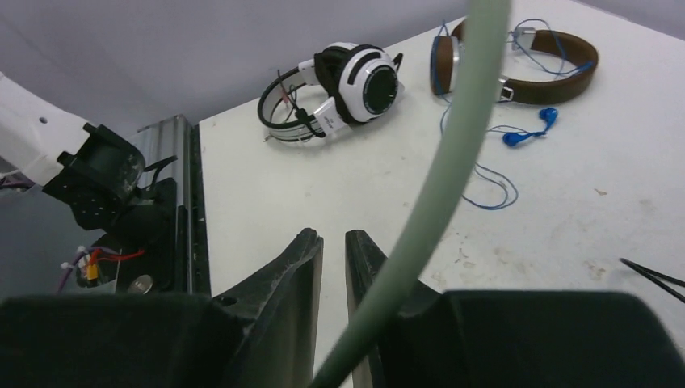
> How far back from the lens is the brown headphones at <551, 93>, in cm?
44.2 centimeters.
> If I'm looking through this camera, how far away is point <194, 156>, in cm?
57.9 centimeters, roughly.
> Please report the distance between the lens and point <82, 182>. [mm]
Depth: 347 millimeters.
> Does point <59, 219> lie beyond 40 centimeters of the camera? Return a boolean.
True
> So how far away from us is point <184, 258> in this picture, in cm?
It's 42.6 centimeters away.
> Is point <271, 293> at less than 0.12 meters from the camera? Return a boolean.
True
